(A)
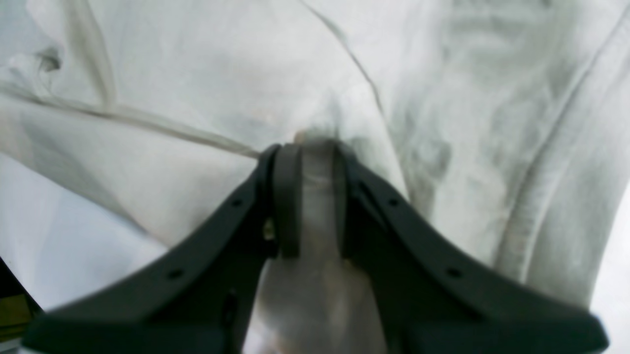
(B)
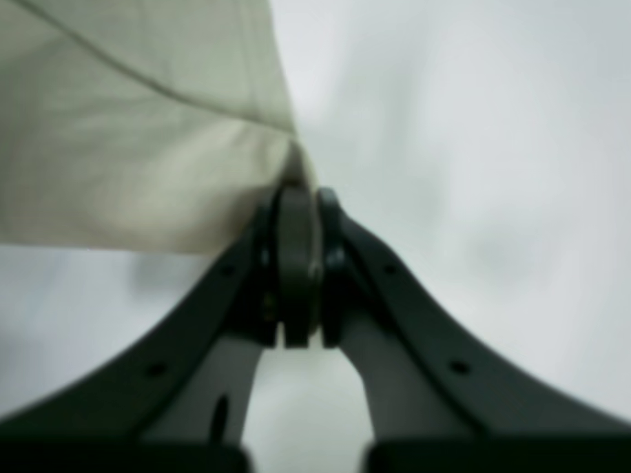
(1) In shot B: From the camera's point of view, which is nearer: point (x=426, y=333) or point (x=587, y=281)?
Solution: That would be point (x=426, y=333).
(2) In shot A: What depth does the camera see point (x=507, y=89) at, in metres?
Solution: Somewhere near 0.103 m.
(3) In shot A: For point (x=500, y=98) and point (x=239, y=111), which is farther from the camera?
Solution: It's point (x=239, y=111).
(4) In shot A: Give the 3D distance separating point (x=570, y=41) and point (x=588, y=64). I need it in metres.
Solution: Just about 0.010 m.
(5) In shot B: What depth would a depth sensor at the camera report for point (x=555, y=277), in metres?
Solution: Roughly 0.206 m.
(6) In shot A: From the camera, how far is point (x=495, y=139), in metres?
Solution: Roughly 0.103 m from the viewpoint.
